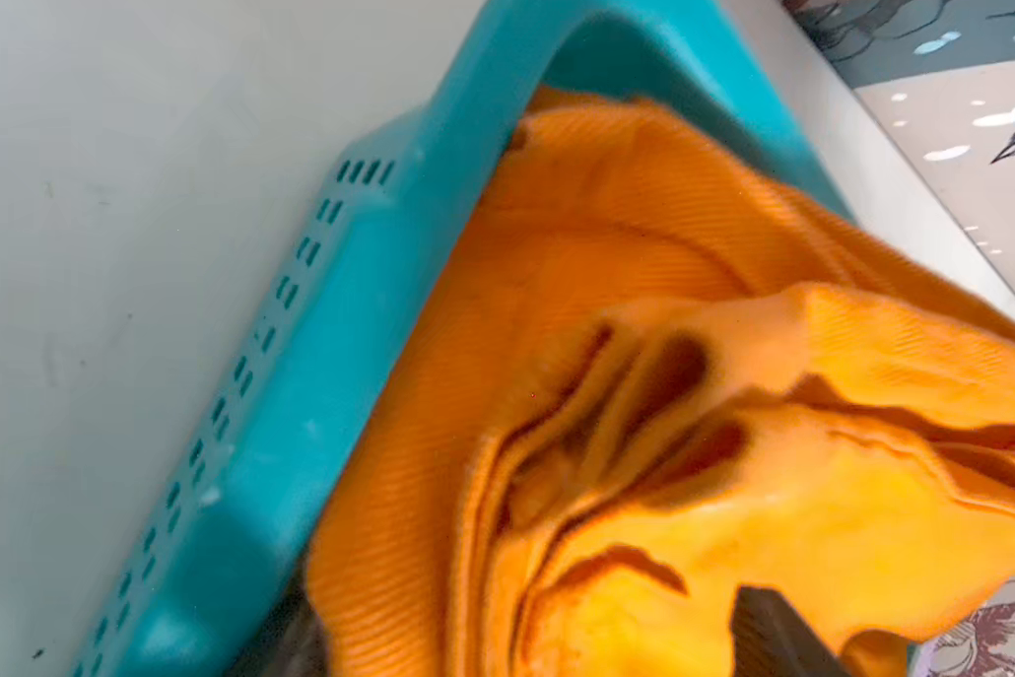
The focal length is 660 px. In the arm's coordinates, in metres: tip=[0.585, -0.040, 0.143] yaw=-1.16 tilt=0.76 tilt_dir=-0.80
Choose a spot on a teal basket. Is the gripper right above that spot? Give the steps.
Teal basket: pixel (599, 17)
Where the gripper would land: (480, 567)
Offset right in the picture ≈ 0.037 m
Offset up in the picture ≈ 0.081 m
Picture right, in the arm's axes = (cos(yaw), sin(yaw)) = (cos(-1.16), sin(-1.16)) = (0.399, -0.917)
Picture up, in the arm's axes = (-sin(yaw), cos(yaw)) = (0.917, 0.399)
Move = offset right × picture right + offset up × picture up = 0.037 × (0.399, -0.917) + 0.081 × (0.917, 0.399) = (0.089, -0.002) m
Goal = tip + move = (0.585, -0.040) + (0.089, -0.002) = (0.674, -0.042) m
Length of the move = √(0.089² + (-0.002)²) = 0.089 m
Lined up (within 0.02 m)? 0.089 ≥ 0.02, so no
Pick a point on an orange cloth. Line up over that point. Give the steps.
Orange cloth: pixel (882, 407)
Where the gripper would land: (480, 567)
Offset right in the picture ≈ 0.095 m
Offset up in the picture ≈ 0.003 m
Picture right, in the arm's axes = (cos(yaw), sin(yaw)) = (cos(-1.16), sin(-1.16)) = (0.399, -0.917)
Picture up, in the arm's axes = (-sin(yaw), cos(yaw)) = (0.917, 0.399)
Move = offset right × picture right + offset up × picture up = 0.095 × (0.399, -0.917) + 0.003 × (0.917, 0.399) = (0.041, -0.086) m
Goal = tip + move = (0.585, -0.040) + (0.041, -0.086) = (0.626, -0.126) m
Length of the move = √(0.041² + (-0.086)²) = 0.095 m
Lined up before moving (within 0.02 m)? 0.095 ≥ 0.02, so no
